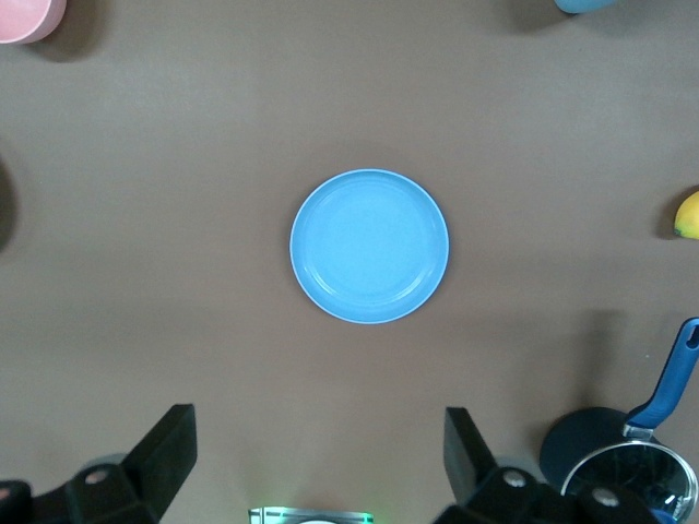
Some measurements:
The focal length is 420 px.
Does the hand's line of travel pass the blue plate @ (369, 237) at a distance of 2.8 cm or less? no
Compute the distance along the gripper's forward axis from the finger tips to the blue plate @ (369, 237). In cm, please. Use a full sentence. Measured along the approach axis, the fingertips are short of the blue plate @ (369, 237) by 38.5 cm.
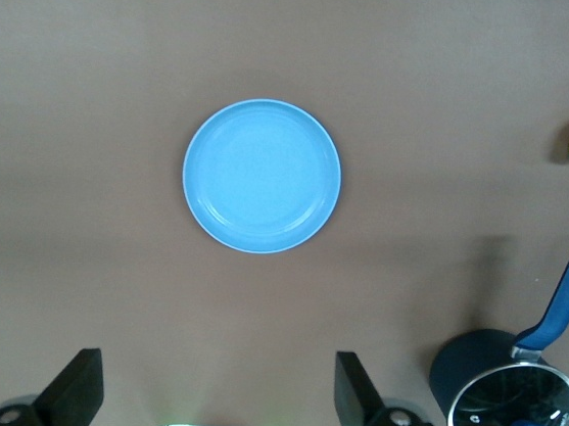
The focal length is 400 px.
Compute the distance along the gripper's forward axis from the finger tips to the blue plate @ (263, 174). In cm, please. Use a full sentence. Measured along the approach axis, the fingertips are short of the blue plate by 35.7 cm.
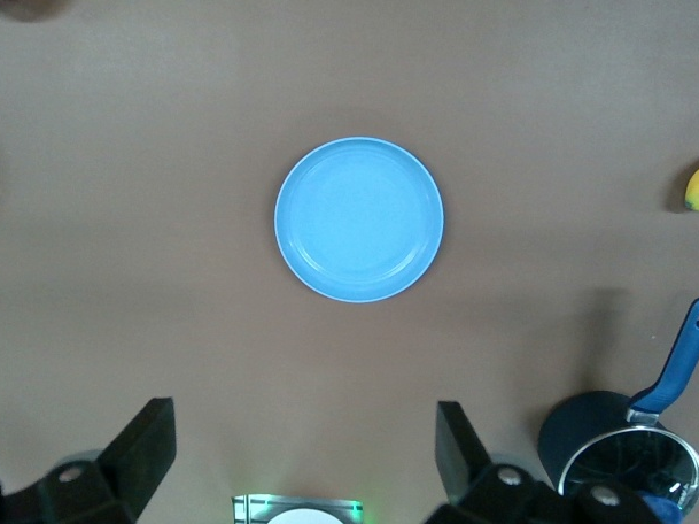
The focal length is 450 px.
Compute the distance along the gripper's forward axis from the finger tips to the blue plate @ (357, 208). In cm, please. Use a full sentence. Measured along the approach axis, the fingertips are short of the blue plate by 37.9 cm.
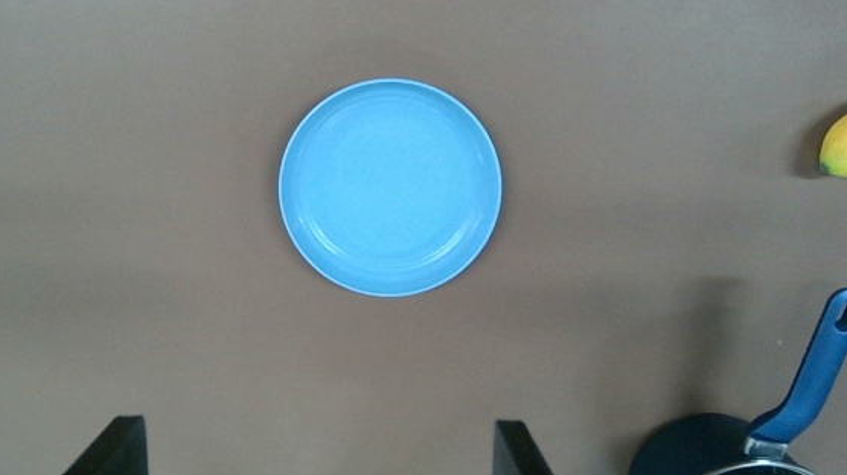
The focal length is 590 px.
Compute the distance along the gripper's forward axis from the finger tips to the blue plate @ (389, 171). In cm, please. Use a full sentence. Measured along the approach axis, the fingertips are short of the blue plate by 38.1 cm.
